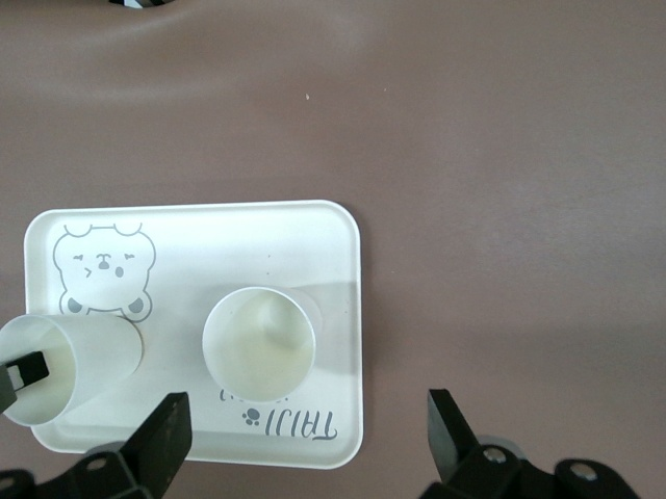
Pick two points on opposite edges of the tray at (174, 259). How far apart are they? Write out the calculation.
Actual span ≈ 22.2 cm
Opposite edges: (192, 205), (195, 459)
Span in pixels = √((195 − 192)² + (459 − 205)²) = 254 px
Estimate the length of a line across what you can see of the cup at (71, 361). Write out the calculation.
Actual span ≈ 7.0 cm
Opposite edges: (71, 316), (71, 410)
Span in pixels = 410 − 316 = 94 px
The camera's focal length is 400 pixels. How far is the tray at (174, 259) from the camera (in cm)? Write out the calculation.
Depth = focal length × actual span / span in pixels = 400 × 22.2 / 254 = 35.0 cm
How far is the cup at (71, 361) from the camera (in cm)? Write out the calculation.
Depth = focal length × actual span / span in pixels = 400 × 7.0 / 94 = 29.8 cm
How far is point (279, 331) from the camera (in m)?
0.342
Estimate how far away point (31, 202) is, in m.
0.377
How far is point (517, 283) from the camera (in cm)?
31.6
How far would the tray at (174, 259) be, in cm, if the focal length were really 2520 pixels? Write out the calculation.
Depth = focal length × actual span / span in pixels = 2520 × 22.2 / 254 = 220.3 cm
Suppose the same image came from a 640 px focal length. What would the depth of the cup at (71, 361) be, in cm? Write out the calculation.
Depth = focal length × actual span / span in pixels = 640 × 7.0 / 94 = 47.7 cm
